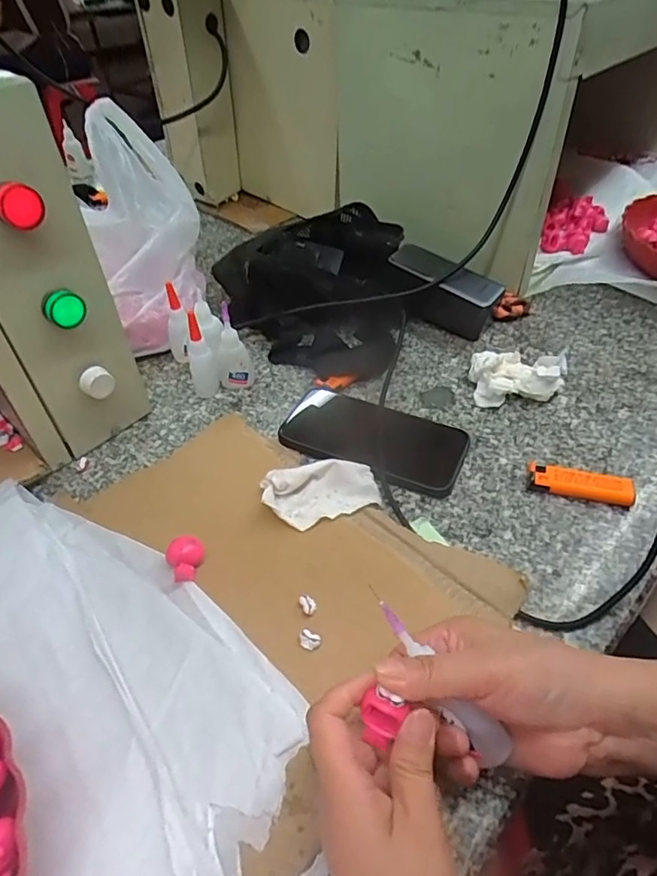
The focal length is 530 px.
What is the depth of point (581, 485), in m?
0.43
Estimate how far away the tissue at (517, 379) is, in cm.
52.6
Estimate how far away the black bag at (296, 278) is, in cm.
60.9
